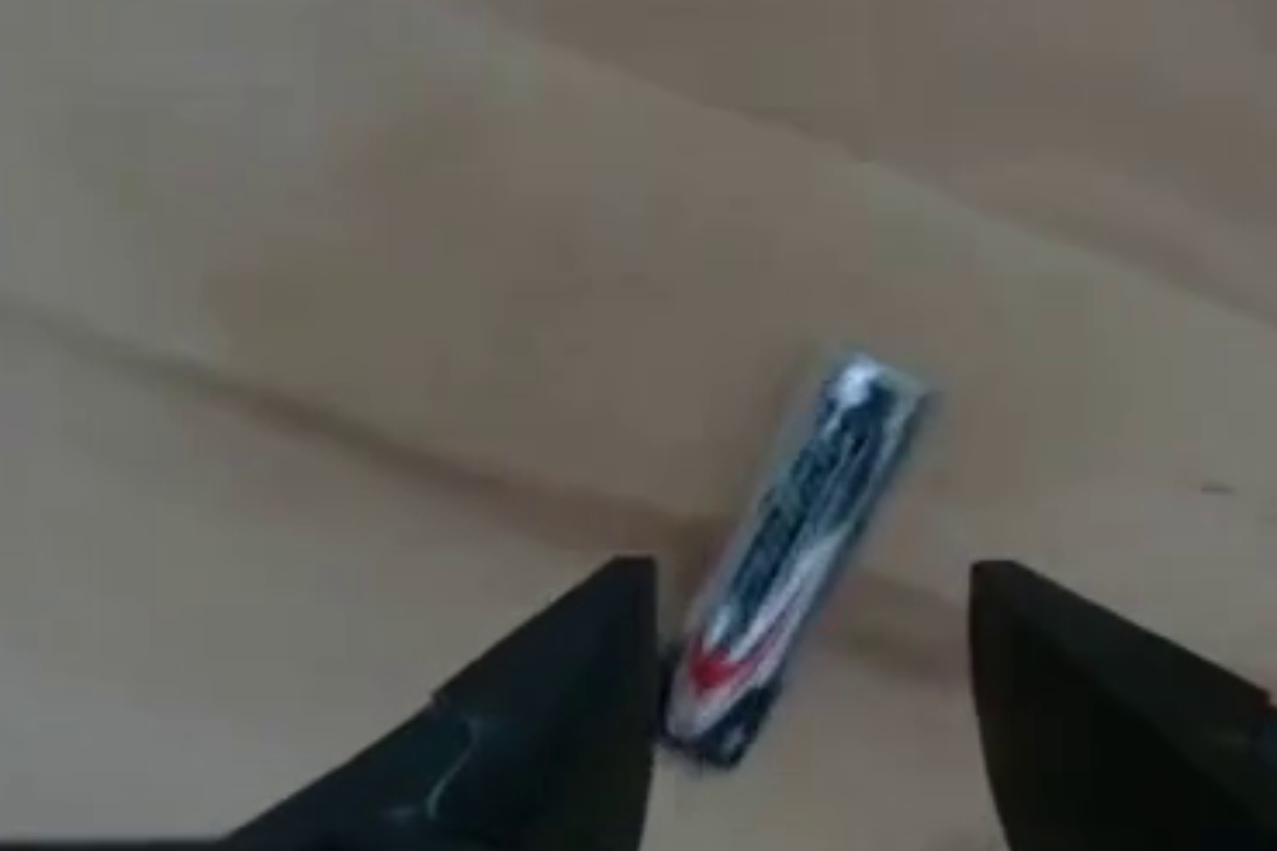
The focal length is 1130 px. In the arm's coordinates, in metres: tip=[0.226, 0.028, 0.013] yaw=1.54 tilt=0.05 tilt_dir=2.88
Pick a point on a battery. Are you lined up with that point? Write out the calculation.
Battery: at (787, 555)
Going straight down, the gripper lands at: (798, 501)
Offset right in the picture ~ -0.001 m
Offset up in the picture ~ -0.008 m
Picture right, in the arm's axes = (cos(yaw), sin(yaw)) = (cos(1.54), sin(1.54)) = (0.031, 1.000)
Picture up, in the arm's axes = (-sin(yaw), cos(yaw)) = (-1.000, 0.031)
Move = offset right * picture right + offset up * picture up = -0.001 * (0.031, 1.000) + (-0.008) * (-1.000, 0.031) = (0.008, -0.001) m
Goal = tip + move = (0.226, 0.028) + (0.008, -0.001) = (0.234, 0.027) m
Distance to move = sqrt(0.008**2 + (-0.001)**2) = 0.008 m
Lined up (within 0.02 m)? 0.008 < 0.02, so yes
